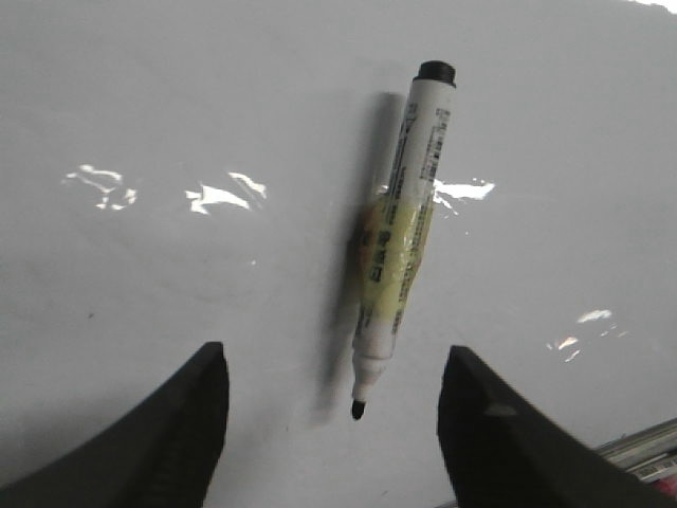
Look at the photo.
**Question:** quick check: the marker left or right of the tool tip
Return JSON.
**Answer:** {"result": "right"}

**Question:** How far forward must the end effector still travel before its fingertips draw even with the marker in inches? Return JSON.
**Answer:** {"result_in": 3.0}

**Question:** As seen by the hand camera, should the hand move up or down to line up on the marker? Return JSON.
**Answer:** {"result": "up"}

